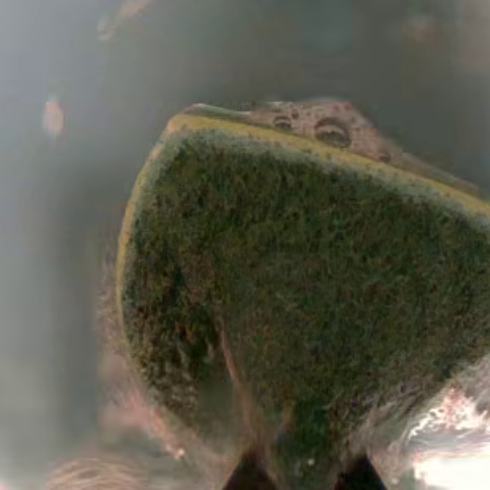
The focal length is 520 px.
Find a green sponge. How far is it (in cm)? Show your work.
Pixel: (326, 277)
Endpoints: (286, 471), (387, 166)
Size in pixels = sqrt((387 - 286)**2 + (471 - 166)**2) = 321 px
Physical size ~ 5.4 cm
Depth = focal length * physical size / size in pixels = 520 * 5.4 / 321 = 8.7 cm
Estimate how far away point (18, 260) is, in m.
0.094
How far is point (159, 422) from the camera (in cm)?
9.9
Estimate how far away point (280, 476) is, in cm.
8.3
